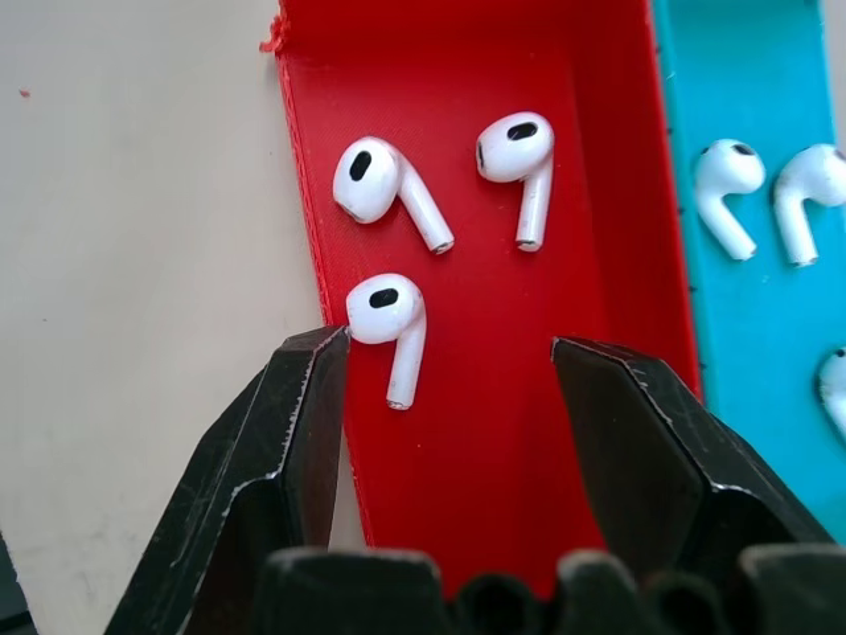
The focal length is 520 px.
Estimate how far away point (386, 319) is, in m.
0.122
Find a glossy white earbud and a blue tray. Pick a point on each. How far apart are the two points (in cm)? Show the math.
Glossy white earbud: pixel (386, 310), depth ≈ 12.2 cm
Blue tray: pixel (780, 105), depth ≈ 14.6 cm
Gap across the image ≈ 12.5 cm
Depth gap = 14.6 - 12.2 = 2.4 cm
Straight-line distance = √(gap across the image² + depth gap²) = √(12.5² + 2.4²) = 12.7 cm
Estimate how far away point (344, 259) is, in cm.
13.1
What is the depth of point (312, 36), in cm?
12.5
